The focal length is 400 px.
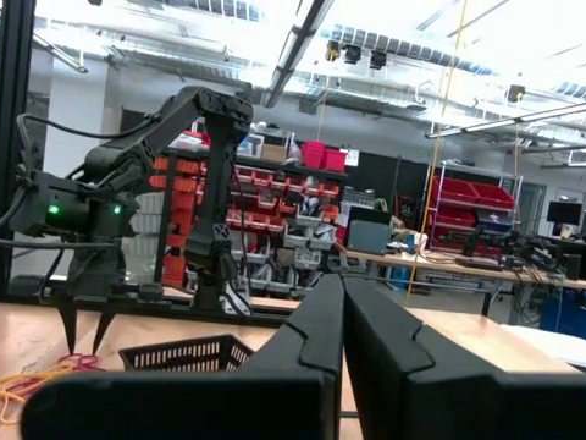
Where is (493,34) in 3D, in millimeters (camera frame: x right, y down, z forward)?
(1844, -1699, 3557)

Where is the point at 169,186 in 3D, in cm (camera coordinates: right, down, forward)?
(-85.0, -23.0, 272.3)

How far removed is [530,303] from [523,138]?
106.01 inches

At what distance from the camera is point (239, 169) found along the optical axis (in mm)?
2388

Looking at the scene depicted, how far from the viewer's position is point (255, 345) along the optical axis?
2.221 feet

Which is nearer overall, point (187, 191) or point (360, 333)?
point (360, 333)

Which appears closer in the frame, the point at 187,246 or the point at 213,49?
the point at 187,246

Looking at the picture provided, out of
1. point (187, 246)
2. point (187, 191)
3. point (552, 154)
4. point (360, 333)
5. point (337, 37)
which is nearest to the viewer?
point (360, 333)

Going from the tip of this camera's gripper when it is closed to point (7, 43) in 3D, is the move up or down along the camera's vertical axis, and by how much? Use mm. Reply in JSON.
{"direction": "up", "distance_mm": 312}

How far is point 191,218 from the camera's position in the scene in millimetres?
2758

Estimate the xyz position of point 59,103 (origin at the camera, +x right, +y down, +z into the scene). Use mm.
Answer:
(-2610, -1301, 4424)

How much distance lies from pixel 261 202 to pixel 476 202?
2627mm

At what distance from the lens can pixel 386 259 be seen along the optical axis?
2.347 meters

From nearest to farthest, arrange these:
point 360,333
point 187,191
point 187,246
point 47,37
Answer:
point 360,333 < point 187,246 < point 187,191 < point 47,37

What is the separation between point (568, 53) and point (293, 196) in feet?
10.685

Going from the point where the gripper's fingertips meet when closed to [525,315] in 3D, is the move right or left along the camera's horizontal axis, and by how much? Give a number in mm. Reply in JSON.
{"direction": "right", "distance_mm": 1662}

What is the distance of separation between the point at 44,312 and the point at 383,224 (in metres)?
2.005

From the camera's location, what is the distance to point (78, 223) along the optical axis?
19.42 inches

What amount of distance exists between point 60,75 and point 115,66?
0.596m

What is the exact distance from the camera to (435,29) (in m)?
3.597

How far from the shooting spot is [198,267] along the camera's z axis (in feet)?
2.434

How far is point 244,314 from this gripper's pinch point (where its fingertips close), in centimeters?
68.2

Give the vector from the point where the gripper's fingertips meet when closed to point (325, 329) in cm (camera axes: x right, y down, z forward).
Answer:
(-0.7, 0.1, -3.8)

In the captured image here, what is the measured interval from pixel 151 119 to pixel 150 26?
3.981 metres

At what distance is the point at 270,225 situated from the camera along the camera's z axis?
7.831 feet

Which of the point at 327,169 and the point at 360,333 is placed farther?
the point at 327,169

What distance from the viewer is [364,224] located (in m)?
2.401
